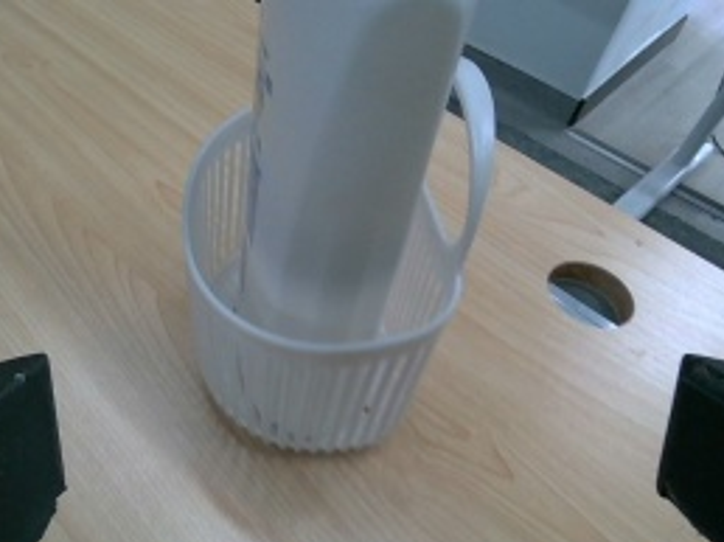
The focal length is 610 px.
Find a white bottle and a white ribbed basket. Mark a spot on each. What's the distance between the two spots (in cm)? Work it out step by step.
White bottle: pixel (357, 54), depth ≈ 14.2 cm
White ribbed basket: pixel (312, 394), depth ≈ 23.2 cm
Offset in the image plane ≈ 8.8 cm
Depth offset = 23.2 − 14.2 = 9.0 cm
Distance = √(offset in the image plane² + depth offset²) = √(8.8² + 9.0²) = 12.6 cm
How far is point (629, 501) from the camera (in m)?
0.271
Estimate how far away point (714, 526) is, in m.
0.078
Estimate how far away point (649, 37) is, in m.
1.657
